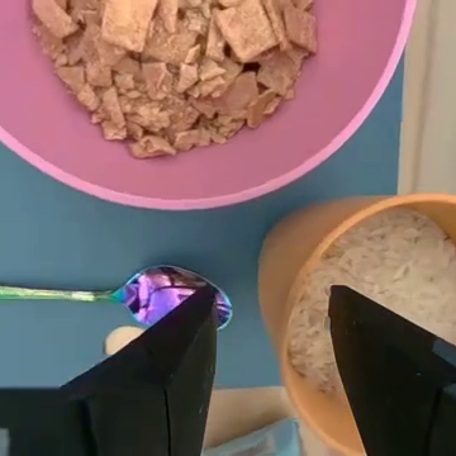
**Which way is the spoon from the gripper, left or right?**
Left

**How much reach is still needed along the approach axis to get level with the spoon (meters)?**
0.080 m

